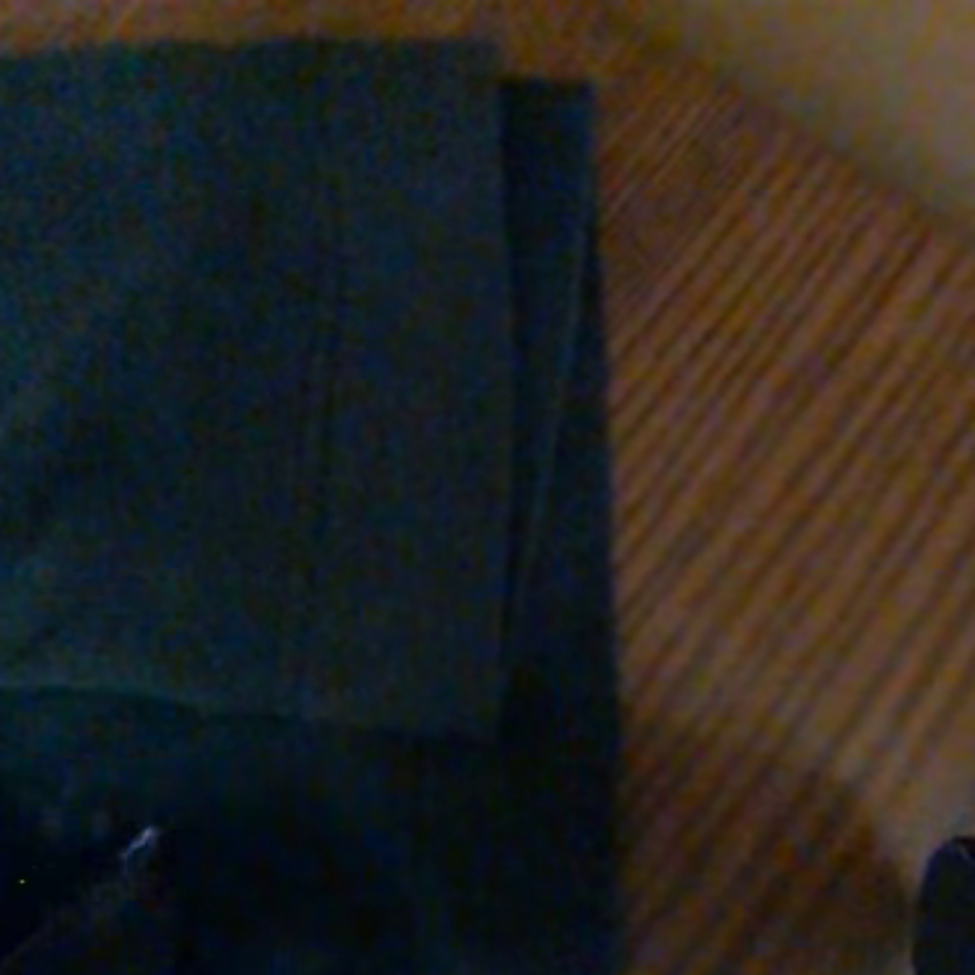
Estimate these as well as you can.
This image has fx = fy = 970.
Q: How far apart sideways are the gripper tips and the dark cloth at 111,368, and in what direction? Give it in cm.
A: left: 5.2 cm
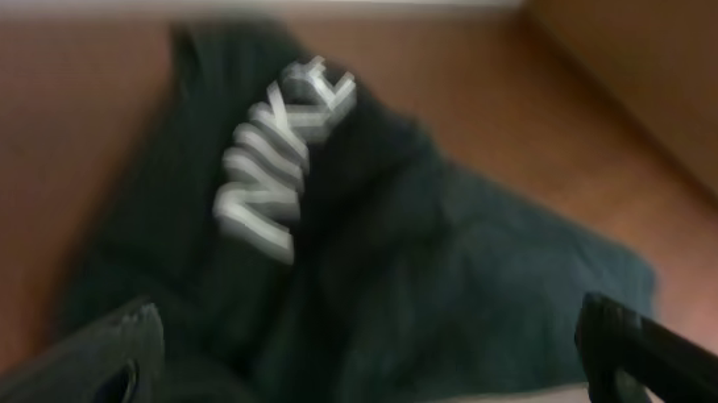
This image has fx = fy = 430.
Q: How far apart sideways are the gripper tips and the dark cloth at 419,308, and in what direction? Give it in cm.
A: right: 4.1 cm
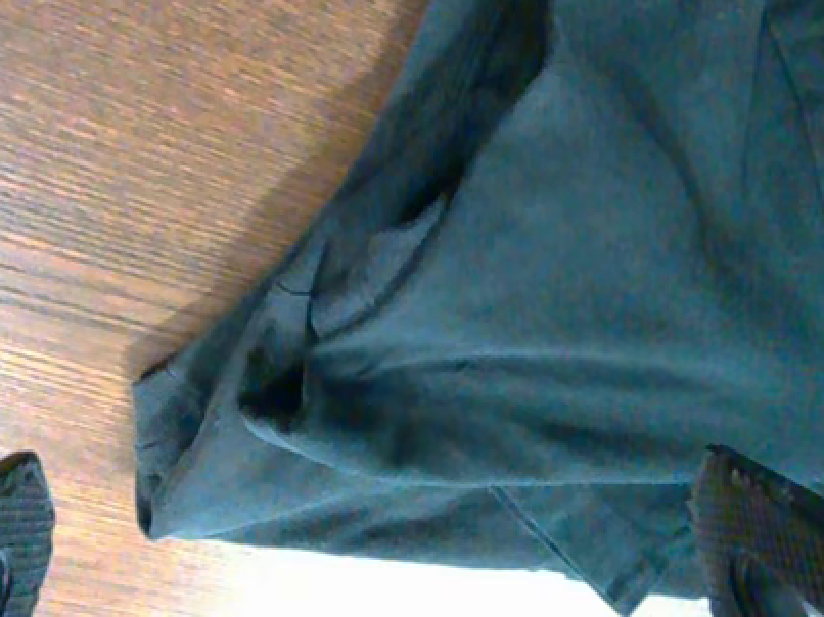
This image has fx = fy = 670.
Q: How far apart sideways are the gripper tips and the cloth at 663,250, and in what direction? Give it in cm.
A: right: 8.4 cm
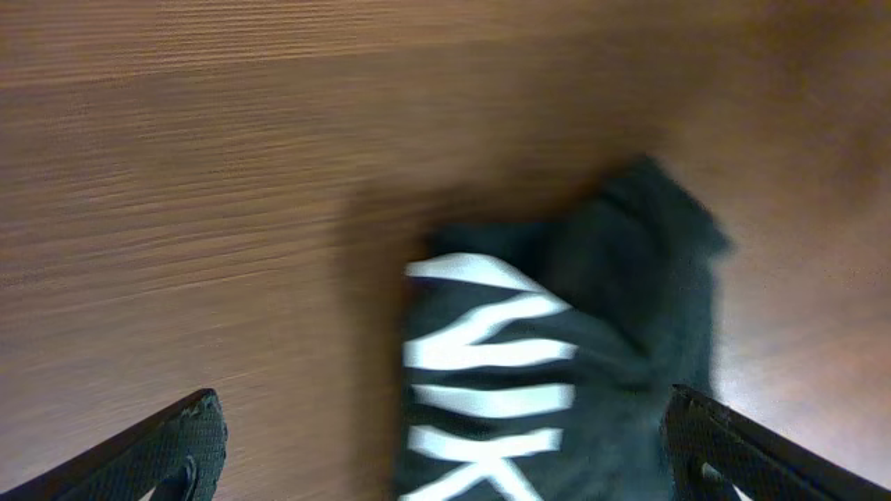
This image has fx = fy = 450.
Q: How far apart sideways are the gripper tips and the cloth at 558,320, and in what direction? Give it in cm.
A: right: 5.9 cm
